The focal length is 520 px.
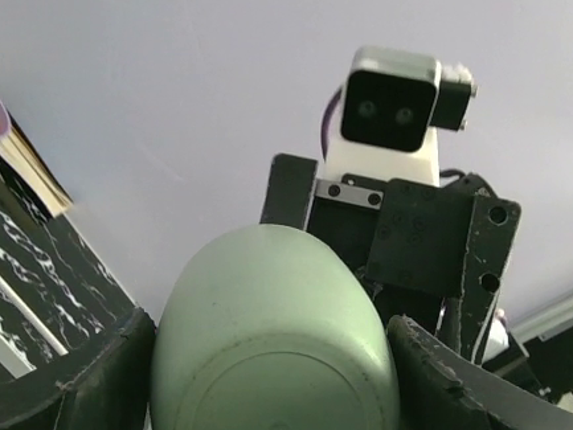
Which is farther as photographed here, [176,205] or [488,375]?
[176,205]

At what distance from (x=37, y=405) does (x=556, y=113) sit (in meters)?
0.874

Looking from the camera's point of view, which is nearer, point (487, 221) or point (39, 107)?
point (487, 221)

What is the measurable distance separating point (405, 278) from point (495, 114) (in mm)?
646

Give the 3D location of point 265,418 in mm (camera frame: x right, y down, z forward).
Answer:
(-4, 43, 105)

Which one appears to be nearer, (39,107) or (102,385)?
(102,385)

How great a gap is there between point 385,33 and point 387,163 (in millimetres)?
555

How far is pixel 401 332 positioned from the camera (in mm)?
128

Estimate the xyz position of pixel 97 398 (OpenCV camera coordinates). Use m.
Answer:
(-0.034, 0.033, 0.090)

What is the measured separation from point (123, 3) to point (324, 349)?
0.753 m

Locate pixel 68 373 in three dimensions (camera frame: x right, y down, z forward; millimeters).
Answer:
(-40, 29, 92)

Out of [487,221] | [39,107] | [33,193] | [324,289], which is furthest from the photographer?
[39,107]

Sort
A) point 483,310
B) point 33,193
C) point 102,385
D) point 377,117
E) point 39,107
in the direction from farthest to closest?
point 39,107
point 33,193
point 377,117
point 483,310
point 102,385

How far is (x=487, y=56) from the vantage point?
776 millimetres

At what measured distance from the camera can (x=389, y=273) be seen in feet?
0.786

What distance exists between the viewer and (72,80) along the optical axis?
0.765 m

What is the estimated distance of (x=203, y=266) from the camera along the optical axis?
149 millimetres

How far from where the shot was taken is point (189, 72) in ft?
2.522

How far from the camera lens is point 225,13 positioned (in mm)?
750

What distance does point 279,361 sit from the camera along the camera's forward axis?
104 millimetres

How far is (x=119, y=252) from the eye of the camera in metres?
0.837

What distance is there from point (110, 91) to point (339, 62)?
33.8 cm

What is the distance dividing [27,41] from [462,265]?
73.8 centimetres
